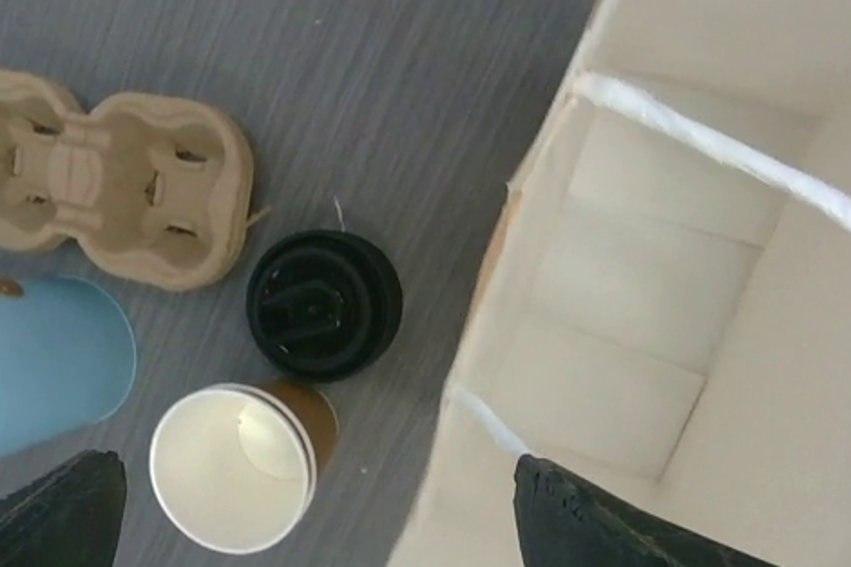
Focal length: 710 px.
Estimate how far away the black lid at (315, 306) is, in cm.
41.0
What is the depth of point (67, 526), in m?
0.118
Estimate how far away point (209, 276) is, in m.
0.403
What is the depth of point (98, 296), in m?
0.478
